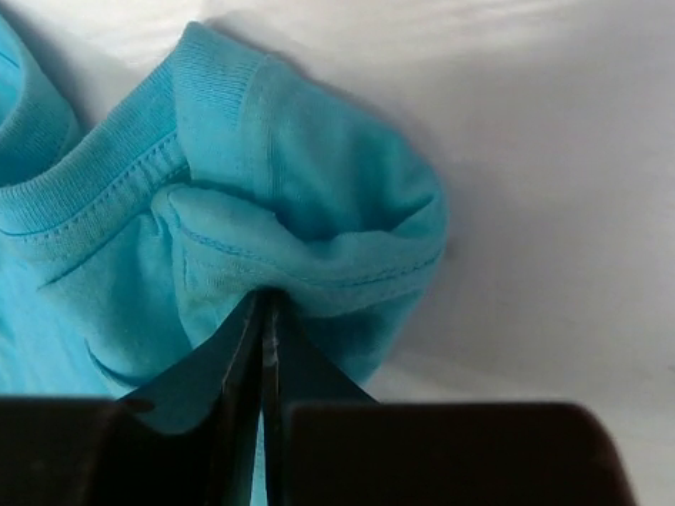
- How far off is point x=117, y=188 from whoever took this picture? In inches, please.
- 5.3 in
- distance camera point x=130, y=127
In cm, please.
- 12.9 cm
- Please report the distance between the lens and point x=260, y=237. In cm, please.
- 12.3 cm
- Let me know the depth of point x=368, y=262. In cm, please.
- 11.8 cm
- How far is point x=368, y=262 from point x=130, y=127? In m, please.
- 0.065 m
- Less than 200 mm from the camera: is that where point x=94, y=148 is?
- yes
